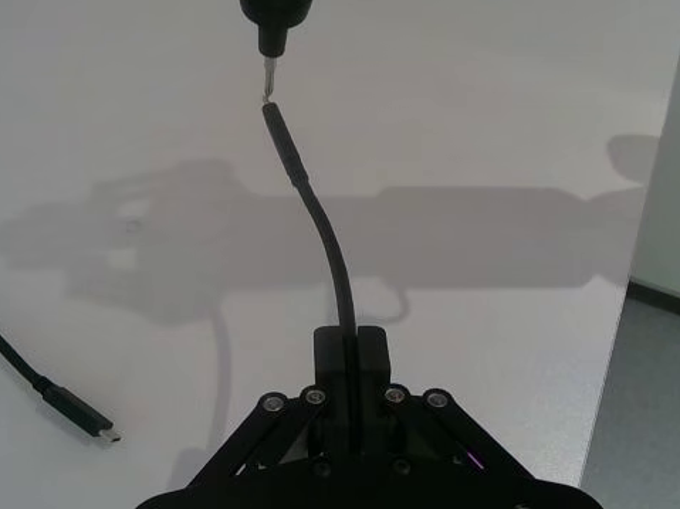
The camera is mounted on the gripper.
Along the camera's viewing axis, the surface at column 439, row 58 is 37.9 cm out.
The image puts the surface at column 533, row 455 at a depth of 23.5 cm.
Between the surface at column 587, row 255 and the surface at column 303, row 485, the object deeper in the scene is the surface at column 587, row 255.
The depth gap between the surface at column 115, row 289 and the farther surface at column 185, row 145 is 5.6 cm.
